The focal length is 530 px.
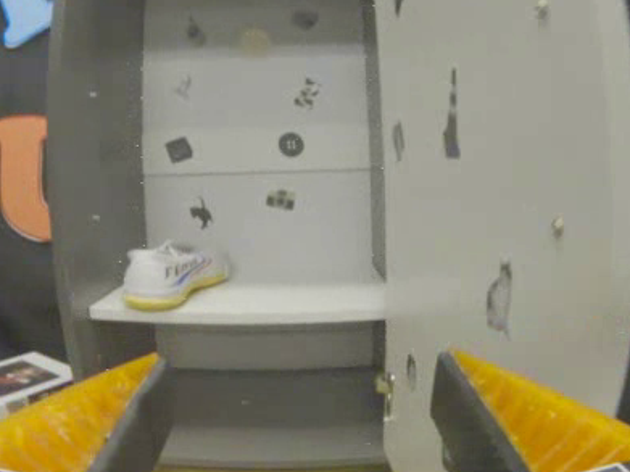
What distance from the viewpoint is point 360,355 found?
882 mm

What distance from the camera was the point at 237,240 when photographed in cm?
79.8

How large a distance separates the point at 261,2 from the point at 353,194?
376mm

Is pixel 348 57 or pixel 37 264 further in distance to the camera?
pixel 37 264

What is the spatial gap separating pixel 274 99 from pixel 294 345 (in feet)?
1.511

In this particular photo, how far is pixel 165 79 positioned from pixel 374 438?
0.674 m

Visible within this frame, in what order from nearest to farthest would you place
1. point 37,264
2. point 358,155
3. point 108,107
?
point 108,107, point 358,155, point 37,264

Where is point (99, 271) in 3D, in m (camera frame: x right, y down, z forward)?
(-0.257, 0.054, 0.596)

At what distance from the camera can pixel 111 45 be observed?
2.010ft

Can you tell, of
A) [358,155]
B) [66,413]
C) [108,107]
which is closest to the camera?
[66,413]

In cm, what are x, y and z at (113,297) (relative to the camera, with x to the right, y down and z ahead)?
(-23.9, 9.0, 59.9)

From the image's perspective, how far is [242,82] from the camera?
76.5 centimetres

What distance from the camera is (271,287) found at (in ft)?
2.294

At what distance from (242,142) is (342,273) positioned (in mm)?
271

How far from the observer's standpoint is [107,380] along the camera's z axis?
13.0 cm

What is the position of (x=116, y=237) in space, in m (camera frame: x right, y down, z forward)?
(-0.258, 0.007, 0.658)

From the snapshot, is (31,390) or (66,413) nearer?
(66,413)

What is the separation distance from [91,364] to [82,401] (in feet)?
1.636

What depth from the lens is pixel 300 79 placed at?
76.8cm

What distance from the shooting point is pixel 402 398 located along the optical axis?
482 millimetres

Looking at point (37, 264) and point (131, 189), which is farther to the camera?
point (37, 264)

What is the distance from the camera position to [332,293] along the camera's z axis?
63.4 cm

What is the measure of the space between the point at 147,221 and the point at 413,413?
1.749ft
